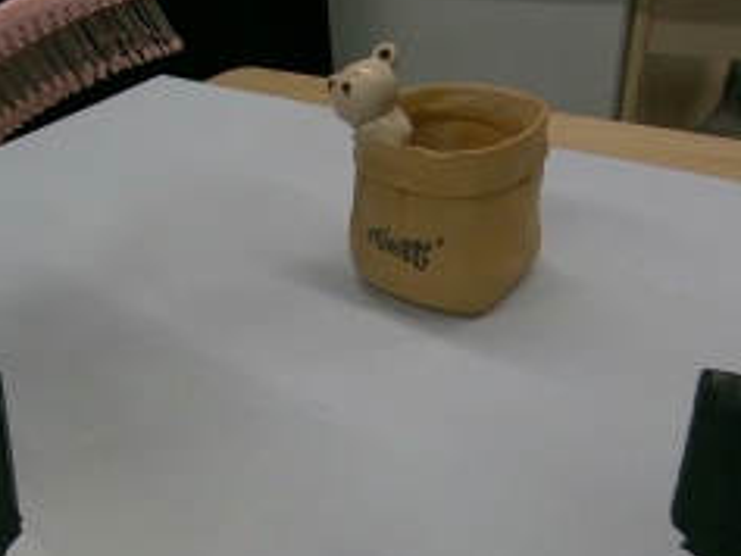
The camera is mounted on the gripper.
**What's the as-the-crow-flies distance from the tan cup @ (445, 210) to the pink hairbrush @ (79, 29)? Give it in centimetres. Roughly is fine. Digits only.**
15

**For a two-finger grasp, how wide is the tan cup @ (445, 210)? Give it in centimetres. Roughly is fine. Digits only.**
7

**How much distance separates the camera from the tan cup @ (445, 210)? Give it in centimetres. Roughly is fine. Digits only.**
27

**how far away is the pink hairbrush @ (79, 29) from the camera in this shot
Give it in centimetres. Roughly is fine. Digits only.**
22

